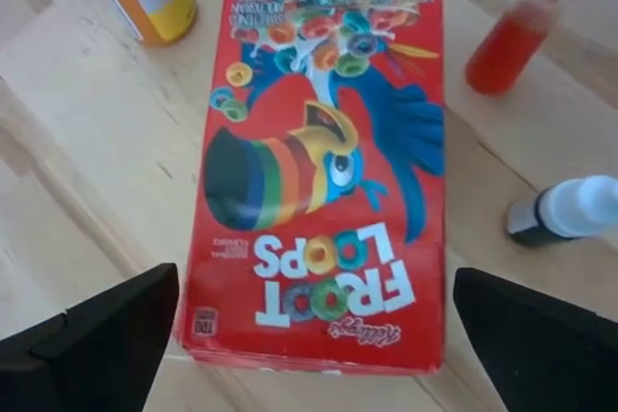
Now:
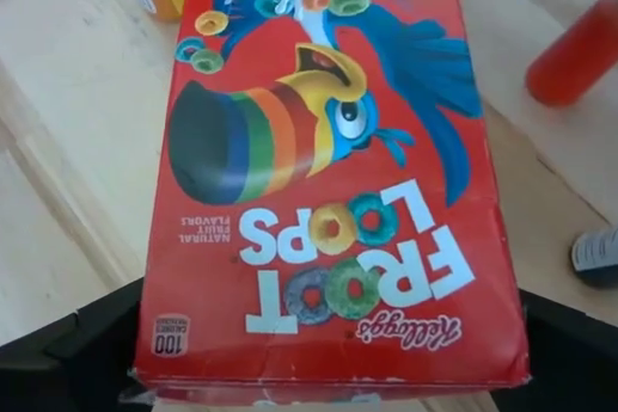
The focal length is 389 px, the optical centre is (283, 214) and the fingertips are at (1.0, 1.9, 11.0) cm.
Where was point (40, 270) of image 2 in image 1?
[68, 268]
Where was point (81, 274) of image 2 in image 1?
[103, 267]
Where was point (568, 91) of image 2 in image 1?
[498, 82]
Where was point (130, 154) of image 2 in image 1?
[133, 165]
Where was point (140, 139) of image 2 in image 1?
[140, 152]
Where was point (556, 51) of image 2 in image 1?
[485, 51]
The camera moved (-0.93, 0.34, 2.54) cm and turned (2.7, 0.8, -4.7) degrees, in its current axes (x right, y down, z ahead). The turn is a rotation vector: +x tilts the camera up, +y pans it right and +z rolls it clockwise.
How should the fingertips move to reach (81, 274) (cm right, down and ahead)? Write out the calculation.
Match in image 1: (103, 267)
Lens distortion: small
With the camera's turn undone = (103, 267) rotated by (-2.7, -0.8, 4.7) degrees = (91, 271)
Parallax in x = 91 - 81 = 10 px
Pixels from centre = 91 - 283 = -192 px
Depth = (focal length * move right - pixels from centre * move ahead) / parallax = (389 * (-0.93) - (-192) * 2.54) / 10 = (-361.77 - (-487.68)) / 10 = 125.91 / 10 = 12.6 cm
Right of the camera = (x - centre x) * depth / focal length = (81 - 283) * 12.6 / 389 = -6.5 cm
Down from the camera = (y - centre y) * depth / focal length = (274 - 214) * 12.6 / 389 = 1.9 cm
From the fingertips = (right, down, depth) - fingertips = (-6.5, 1.9, 12.6) - (1.0, 1.9, 11.0) = (-7.5, 0.0, 1.6) cm
If I closed now, would that point be between the fingertips? no
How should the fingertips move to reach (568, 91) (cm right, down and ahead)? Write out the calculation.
Match in image 1: (498, 82)
Lens distortion: small
With the camera's turn undone = (498, 82) rotated by (-2.7, -0.8, 4.7) degrees = (497, 120)
Parallax in x = 497 - 568 = -71 px
Pixels from centre = 497 - 283 = 214 px
Depth = (focal length * move right - pixels from centre * move ahead) / parallax = (389 * (-0.93) - 214 * 2.54) / (-71) = (-361.77 - 543.56) / (-71) = -905.33 / (-71) = 12.8 cm
Right of the camera = (x - centre x) * depth / focal length = (568 - 283) * 12.8 / 389 = 9.4 cm
Down from the camera = (y - centre y) * depth / focal length = (91 - 214) * 12.8 / 389 = -4.0 cm
From the fingertips = (right, down, depth) - fingertips = (9.4, -4.0, 12.8) - (1.0, 1.9, 11.0) = (8.4, -5.9, 1.8) cm
If I closed now, would that point be between the fingertips? no
